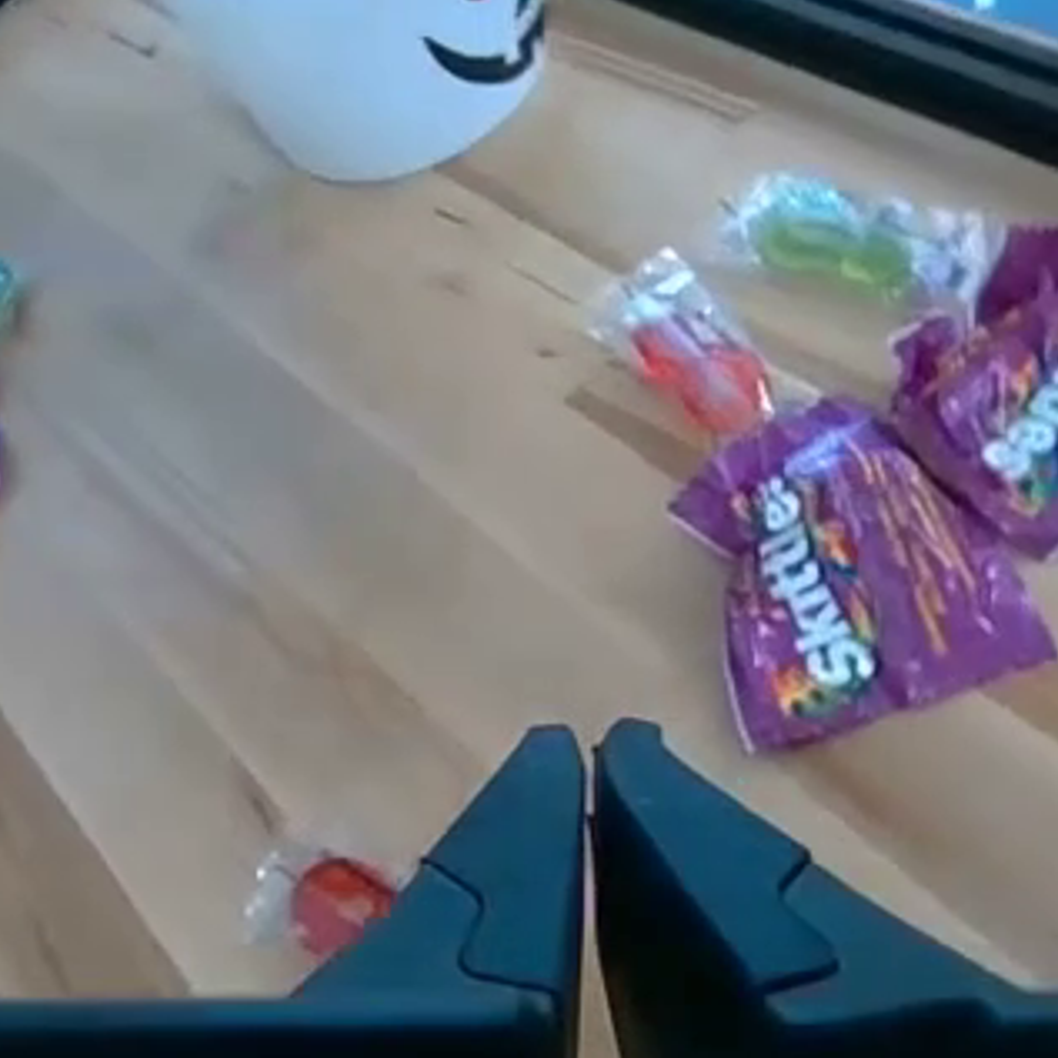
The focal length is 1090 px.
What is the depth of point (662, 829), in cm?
8.0
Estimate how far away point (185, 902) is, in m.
0.275
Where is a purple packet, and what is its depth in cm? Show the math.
Location: (882, 619)
Endpoints: (804, 410), (904, 708)
Span in pixels = √((904 - 804)² + (708 - 410)²) = 314 px
Physical span ≈ 7.9 cm
Distance from the camera = focal length · physical span / span in pixels = 1090 · 7.9 / 314 = 27.4 cm
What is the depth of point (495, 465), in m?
0.312
